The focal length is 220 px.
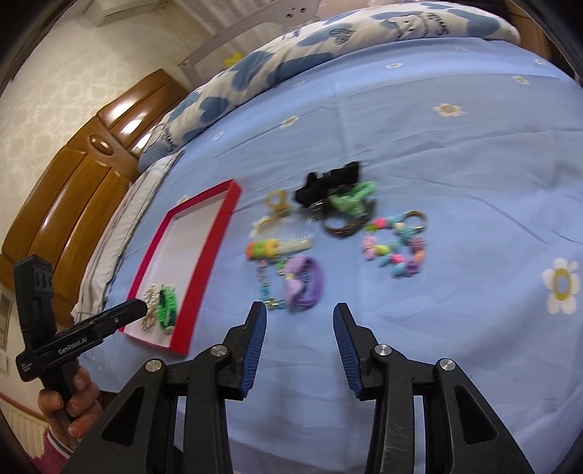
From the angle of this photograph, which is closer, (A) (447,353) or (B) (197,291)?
(A) (447,353)

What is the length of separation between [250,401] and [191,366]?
5.08 inches

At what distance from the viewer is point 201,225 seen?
380 millimetres

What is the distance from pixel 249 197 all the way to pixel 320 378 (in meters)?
0.29

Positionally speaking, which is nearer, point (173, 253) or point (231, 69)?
point (173, 253)

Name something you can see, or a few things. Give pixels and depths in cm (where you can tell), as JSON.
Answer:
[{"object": "wooden headboard", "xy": [72, 189]}, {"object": "tray", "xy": [214, 244], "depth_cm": 30.3}, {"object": "purple scrunchie", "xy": [304, 282], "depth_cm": 20.0}]

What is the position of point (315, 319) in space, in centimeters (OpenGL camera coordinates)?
(1.6, -5.8, -18.3)

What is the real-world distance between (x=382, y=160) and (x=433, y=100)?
0.19 meters

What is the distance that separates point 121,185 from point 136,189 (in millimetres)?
335

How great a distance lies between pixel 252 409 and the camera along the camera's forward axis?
15.5 cm

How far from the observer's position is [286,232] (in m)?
0.26

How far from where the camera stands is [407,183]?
21.5 cm

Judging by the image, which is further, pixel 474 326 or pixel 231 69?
pixel 231 69

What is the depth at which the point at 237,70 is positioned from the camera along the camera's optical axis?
26.94 inches

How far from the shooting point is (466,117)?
21.7 cm

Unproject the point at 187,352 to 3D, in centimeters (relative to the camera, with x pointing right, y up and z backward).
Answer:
(-13.0, -12.2, -22.6)

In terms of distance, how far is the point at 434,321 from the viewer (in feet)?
0.43

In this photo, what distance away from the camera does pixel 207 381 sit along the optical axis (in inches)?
2.39
